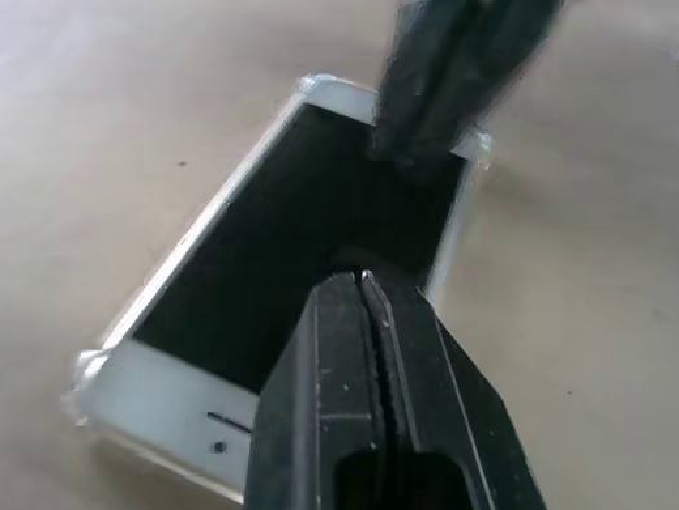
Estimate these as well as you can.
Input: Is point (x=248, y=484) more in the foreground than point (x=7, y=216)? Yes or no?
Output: yes
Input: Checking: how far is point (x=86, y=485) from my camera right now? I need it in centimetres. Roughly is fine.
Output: 9 centimeters
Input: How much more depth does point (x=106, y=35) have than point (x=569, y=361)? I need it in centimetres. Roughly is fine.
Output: 5 centimeters
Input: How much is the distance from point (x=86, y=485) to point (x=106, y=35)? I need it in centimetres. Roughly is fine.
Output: 14 centimeters
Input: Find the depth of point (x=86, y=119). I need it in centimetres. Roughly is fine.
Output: 14 centimeters
